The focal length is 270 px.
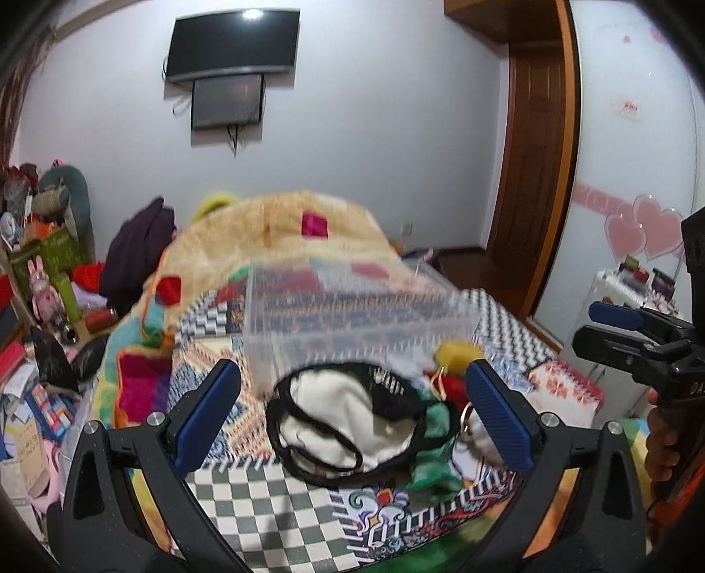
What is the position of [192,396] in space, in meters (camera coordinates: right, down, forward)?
(-0.055, 0.038, 0.075)

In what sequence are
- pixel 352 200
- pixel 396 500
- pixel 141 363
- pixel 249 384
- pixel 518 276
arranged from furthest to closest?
pixel 518 276 > pixel 352 200 > pixel 141 363 > pixel 249 384 > pixel 396 500

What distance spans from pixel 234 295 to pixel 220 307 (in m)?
0.037

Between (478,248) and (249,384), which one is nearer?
(249,384)

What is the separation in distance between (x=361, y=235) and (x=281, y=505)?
802 millimetres

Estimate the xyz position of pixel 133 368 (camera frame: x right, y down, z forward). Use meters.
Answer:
(-0.406, 0.155, 0.360)

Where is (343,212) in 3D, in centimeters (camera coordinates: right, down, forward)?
(-3.3, -24.0, 88.1)

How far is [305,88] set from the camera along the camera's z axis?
1246 millimetres

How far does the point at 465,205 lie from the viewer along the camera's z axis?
2071 mm

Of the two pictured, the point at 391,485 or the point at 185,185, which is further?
the point at 185,185

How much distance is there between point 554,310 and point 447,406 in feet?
4.475

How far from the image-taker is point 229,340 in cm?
29.8

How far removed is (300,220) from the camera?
2.579 feet

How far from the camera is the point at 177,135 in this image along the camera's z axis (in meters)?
1.098

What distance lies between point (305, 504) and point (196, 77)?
1.673 meters

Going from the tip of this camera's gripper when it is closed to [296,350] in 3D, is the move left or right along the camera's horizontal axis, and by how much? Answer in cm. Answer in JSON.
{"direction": "left", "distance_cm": 4.8}

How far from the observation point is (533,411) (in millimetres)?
67

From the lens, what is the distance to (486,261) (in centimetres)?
223.9

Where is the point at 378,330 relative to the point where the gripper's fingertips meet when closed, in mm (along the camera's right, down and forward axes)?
(23, 6, 107)

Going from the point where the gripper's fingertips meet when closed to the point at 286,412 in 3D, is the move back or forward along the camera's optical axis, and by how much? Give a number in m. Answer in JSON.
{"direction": "forward", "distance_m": 0.047}

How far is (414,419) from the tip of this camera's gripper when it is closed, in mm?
74

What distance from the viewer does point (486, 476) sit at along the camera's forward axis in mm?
167

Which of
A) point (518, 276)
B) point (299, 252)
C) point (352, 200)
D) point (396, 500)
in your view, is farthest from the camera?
point (518, 276)

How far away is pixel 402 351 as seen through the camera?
26.5 centimetres

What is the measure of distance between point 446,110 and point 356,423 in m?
2.097

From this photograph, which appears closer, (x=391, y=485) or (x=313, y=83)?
(x=391, y=485)

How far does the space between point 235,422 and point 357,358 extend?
129mm
